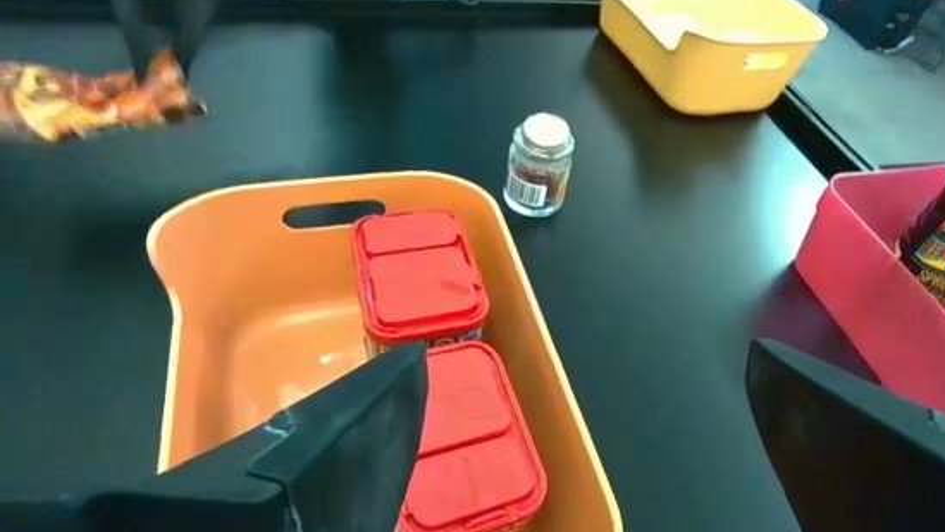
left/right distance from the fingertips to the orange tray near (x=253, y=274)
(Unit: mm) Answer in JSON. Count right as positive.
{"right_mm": -150}
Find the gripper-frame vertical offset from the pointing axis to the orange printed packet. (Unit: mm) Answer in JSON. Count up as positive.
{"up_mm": 38}
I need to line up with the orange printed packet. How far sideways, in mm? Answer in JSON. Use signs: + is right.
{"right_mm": -270}
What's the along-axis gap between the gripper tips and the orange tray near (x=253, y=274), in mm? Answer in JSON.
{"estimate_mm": 152}
